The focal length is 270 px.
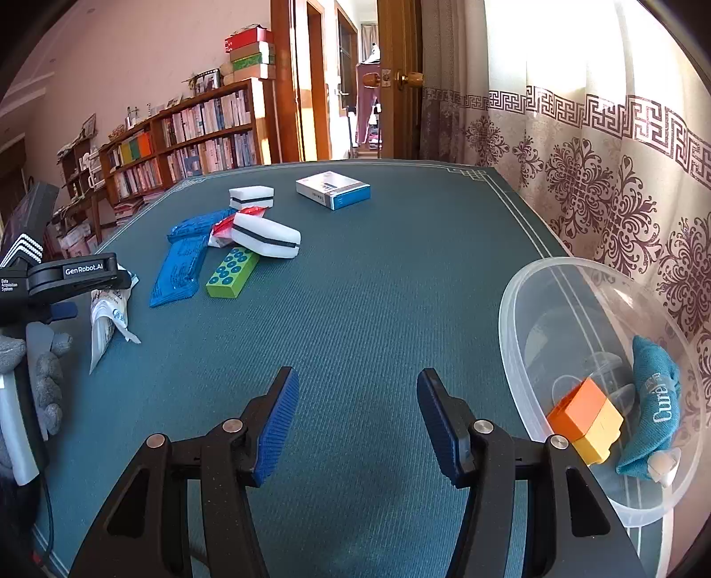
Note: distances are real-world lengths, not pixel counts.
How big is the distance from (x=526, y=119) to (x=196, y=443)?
556 millimetres

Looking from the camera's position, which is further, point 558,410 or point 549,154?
point 549,154

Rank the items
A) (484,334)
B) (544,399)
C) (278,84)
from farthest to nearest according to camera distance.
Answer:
(278,84) → (484,334) → (544,399)

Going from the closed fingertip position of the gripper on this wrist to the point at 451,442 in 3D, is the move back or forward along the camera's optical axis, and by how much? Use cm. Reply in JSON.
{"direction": "back", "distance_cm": 5.9}

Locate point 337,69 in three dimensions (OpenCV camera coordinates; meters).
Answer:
(-0.195, -2.506, 2.164)

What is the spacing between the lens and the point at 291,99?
1202 mm

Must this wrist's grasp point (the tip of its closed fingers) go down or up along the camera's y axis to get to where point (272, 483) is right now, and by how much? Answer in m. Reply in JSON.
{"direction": "down", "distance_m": 0.057}

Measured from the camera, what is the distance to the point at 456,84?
70.6 centimetres

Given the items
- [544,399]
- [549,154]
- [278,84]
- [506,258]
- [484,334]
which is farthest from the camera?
[278,84]

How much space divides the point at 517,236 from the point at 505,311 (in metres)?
0.185

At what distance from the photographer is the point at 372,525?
97 millimetres

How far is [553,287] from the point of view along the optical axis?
0.186 metres

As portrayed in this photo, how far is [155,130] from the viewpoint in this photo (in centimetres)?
115.5

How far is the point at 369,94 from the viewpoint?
2110 mm

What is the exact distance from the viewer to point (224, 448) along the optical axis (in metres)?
0.063

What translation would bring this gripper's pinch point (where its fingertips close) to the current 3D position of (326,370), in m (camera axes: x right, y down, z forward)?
(-0.019, 0.006, 0.037)

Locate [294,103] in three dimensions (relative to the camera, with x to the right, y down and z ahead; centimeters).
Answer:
(-34.5, -110.6, 121.6)

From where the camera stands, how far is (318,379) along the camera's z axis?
0.530 feet

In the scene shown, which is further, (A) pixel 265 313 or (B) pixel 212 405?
(A) pixel 265 313

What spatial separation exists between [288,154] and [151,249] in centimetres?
136.6

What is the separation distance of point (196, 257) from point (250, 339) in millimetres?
126

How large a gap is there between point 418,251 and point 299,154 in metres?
1.460

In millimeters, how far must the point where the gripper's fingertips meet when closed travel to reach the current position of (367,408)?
30

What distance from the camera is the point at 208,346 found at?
182 mm

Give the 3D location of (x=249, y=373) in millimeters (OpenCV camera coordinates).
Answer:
(-69, 47, 165)

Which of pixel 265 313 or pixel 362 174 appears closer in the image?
pixel 265 313
